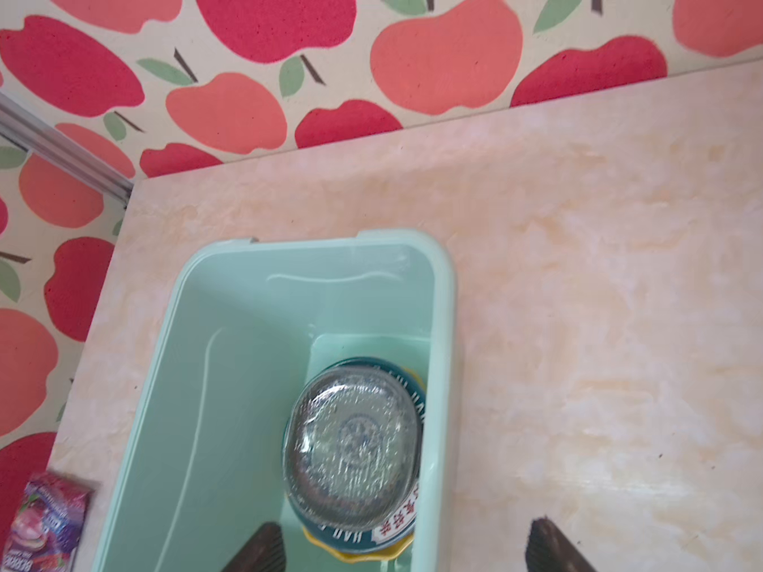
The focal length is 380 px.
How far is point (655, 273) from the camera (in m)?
0.392
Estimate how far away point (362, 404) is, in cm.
40.9
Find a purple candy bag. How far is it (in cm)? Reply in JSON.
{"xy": [45, 534], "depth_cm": 51.6}
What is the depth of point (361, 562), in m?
0.408
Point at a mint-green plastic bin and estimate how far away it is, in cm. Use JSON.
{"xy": [275, 310], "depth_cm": 42.7}
